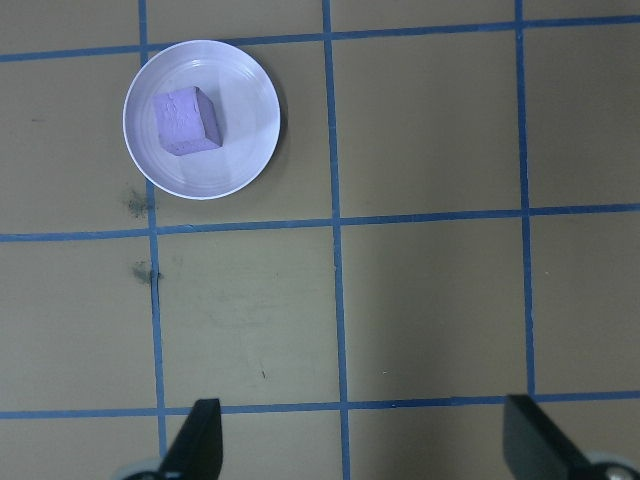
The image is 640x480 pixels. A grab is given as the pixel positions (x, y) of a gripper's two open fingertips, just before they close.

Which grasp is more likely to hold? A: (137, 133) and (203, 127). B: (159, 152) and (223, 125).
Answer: B

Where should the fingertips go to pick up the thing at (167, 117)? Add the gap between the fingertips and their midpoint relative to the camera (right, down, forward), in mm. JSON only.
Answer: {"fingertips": [[155, 128], [220, 115]], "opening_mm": 83, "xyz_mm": [-169, -142, 568]}

